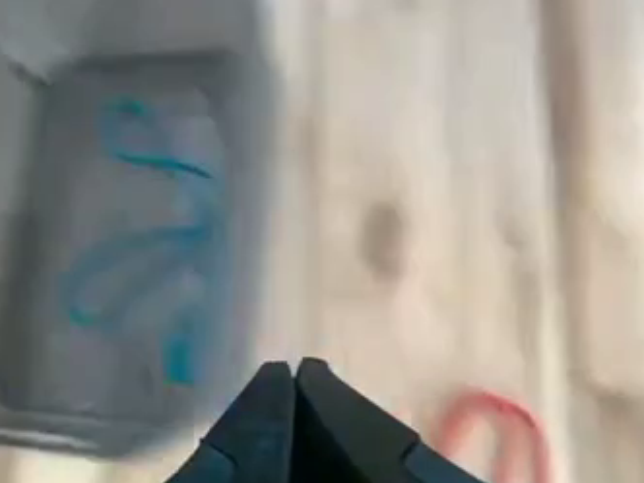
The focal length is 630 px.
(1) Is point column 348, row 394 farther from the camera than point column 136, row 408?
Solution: No
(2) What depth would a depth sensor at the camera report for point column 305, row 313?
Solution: Approximately 25.7 cm
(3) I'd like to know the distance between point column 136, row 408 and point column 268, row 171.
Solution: Approximately 11.6 cm
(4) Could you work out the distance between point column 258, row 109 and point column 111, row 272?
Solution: Approximately 9.9 cm
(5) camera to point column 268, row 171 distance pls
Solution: Approximately 27.8 cm
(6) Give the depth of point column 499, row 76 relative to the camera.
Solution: Approximately 27.9 cm
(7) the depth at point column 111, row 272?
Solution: Approximately 27.1 cm
